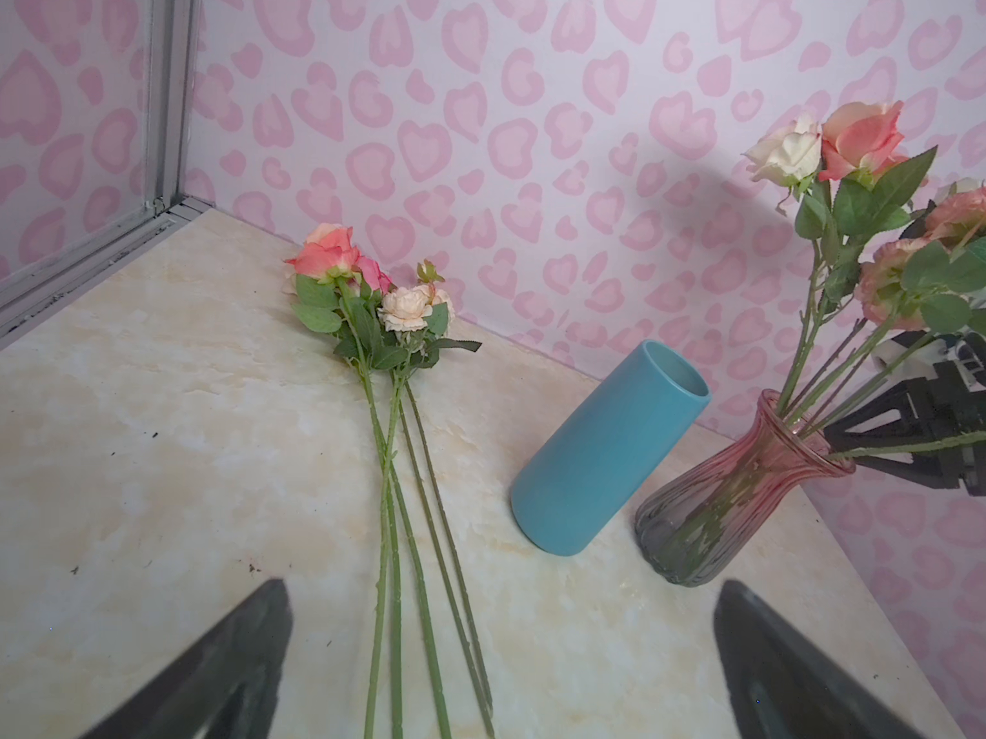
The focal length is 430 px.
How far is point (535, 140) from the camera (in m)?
0.588
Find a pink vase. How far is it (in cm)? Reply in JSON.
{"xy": [701, 517], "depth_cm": 46.1}
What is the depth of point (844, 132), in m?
0.352
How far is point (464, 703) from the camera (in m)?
0.315
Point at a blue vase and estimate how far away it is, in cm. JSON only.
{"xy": [576, 482], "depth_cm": 39.6}
